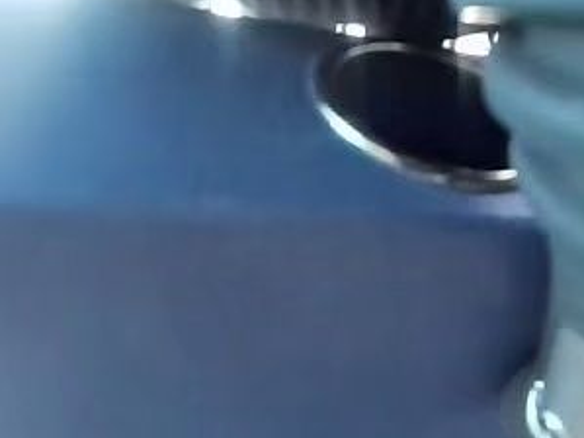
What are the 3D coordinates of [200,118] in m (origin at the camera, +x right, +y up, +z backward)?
(-0.010, 0.011, -0.071)

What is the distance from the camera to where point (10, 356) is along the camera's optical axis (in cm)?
6.9

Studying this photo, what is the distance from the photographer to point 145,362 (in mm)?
72

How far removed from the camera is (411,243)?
0.067m

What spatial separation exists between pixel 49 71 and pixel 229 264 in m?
0.028

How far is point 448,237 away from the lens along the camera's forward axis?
0.220 feet

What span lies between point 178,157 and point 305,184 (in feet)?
0.044

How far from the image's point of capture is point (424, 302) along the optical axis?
72 mm

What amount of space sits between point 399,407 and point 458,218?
0.032m

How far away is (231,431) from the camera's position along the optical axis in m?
0.082

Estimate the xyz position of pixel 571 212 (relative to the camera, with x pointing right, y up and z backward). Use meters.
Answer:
(0.028, 0.001, -0.062)

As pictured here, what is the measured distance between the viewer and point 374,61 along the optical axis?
87 mm

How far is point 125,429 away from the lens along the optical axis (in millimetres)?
79

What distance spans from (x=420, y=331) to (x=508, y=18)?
0.118 ft

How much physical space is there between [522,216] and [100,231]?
45 millimetres

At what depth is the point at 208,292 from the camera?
67 mm

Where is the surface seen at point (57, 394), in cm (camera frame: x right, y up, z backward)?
(-2.8, -2.1, -7.3)
